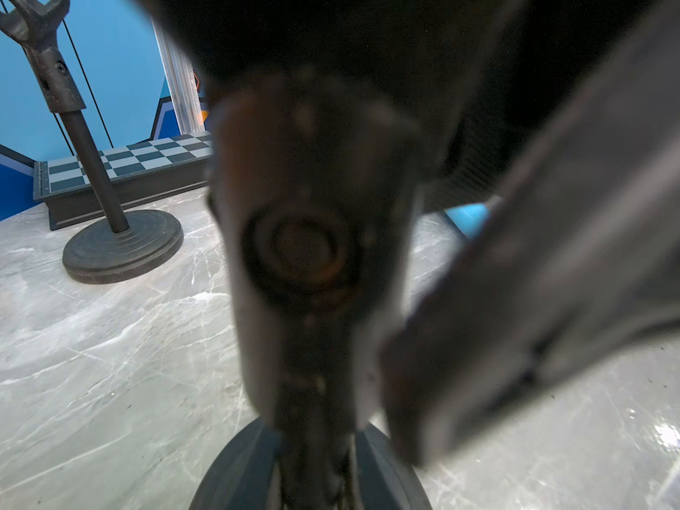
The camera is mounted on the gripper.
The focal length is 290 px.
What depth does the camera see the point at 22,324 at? 20.9cm
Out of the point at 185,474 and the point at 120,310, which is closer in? the point at 185,474
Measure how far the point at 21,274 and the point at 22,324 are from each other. 8.1cm
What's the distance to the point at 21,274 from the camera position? 25.4cm
